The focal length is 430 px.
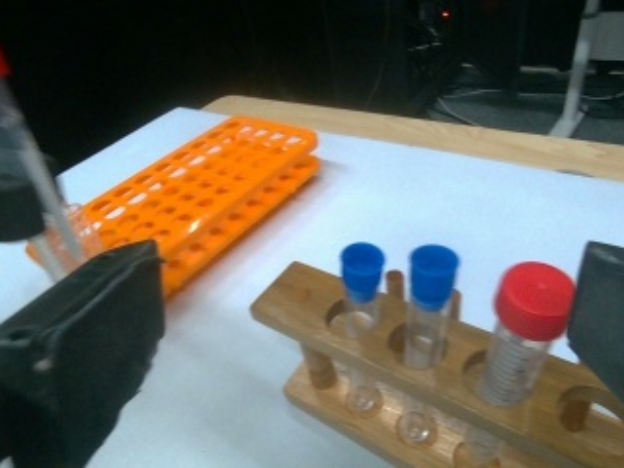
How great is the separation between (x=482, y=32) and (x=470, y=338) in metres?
1.918

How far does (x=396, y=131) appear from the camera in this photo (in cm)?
51.5

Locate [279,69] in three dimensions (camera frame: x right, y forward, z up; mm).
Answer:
(-122, 1623, 632)

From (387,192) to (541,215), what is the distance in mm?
129

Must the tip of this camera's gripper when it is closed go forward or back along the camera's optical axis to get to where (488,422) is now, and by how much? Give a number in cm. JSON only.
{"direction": "forward", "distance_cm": 2.5}

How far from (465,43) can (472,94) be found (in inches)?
10.02

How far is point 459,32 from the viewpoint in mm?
1937

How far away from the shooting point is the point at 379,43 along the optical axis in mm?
1493

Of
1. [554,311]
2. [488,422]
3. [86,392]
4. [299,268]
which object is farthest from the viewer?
[299,268]

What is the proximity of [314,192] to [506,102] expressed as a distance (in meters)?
1.707

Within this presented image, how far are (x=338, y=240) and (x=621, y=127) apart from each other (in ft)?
5.320

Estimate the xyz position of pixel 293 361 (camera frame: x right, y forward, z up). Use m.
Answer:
(-0.011, 0.268, -0.081)

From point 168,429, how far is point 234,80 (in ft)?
5.203

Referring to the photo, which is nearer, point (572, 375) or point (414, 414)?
point (572, 375)

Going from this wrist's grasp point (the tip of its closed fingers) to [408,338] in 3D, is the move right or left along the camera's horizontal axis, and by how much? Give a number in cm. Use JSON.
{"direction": "right", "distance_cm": 2.6}

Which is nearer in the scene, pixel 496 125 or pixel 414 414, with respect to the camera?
pixel 414 414

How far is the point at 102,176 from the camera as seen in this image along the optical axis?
0.527m

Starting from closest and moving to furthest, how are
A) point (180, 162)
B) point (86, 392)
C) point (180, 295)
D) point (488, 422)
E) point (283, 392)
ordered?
point (86, 392) → point (488, 422) → point (283, 392) → point (180, 295) → point (180, 162)

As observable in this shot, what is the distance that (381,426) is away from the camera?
211 millimetres

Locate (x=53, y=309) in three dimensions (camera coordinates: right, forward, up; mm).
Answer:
(-37, 61, -11)

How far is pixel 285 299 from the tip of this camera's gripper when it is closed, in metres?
0.087

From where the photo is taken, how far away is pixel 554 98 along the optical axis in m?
1.754

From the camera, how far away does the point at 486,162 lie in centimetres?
39.5

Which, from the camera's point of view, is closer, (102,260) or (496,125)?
(102,260)

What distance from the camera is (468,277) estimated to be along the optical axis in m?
0.292

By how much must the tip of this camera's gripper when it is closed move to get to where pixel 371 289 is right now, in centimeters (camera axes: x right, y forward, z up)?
(1.0, 4.1, -1.4)

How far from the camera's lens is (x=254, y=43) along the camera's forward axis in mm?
1538
